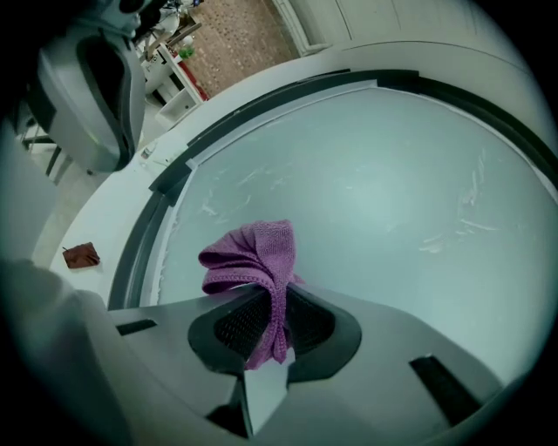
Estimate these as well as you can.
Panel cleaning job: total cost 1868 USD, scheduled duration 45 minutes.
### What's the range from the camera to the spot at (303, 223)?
Its depth is about 19.1 cm.

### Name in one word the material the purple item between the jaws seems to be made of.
Fabric

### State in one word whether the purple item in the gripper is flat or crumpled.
Crumpled

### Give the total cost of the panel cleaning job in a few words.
1868 USD

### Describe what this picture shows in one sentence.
A robot gripper holds a bunched purple cloth over a pale, smooth panel with dark edging and whitish smears, with a cluttered room in the background.

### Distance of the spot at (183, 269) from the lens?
Approximately 24.6 cm.

